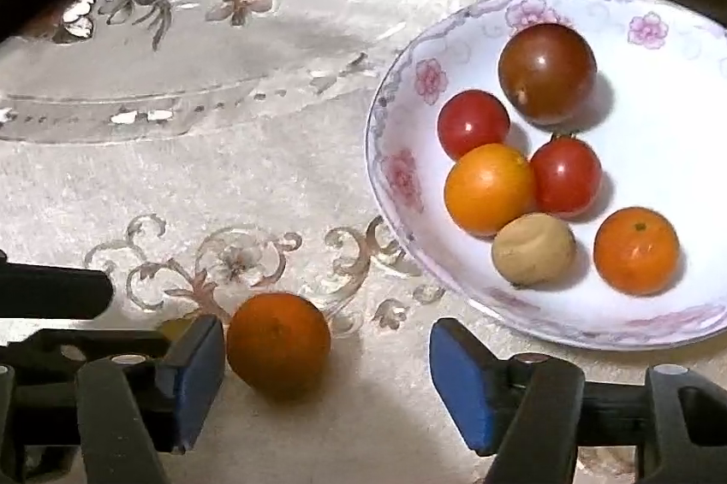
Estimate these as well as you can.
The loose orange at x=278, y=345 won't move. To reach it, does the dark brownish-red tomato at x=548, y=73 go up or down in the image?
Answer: down
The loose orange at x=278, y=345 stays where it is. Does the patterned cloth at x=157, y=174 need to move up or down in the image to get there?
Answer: down
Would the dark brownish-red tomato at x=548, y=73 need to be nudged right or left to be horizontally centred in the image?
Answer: left
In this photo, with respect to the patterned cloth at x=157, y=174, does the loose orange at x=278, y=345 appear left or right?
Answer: right
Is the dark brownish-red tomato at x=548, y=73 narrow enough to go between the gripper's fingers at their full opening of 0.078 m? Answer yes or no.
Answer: yes
